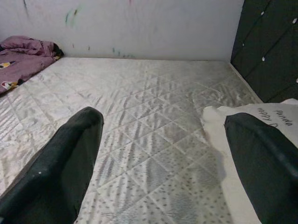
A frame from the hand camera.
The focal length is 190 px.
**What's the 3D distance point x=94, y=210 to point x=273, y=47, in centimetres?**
92.4 centimetres

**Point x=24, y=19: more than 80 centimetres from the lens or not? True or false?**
true

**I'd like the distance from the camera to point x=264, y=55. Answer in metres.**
0.883 metres

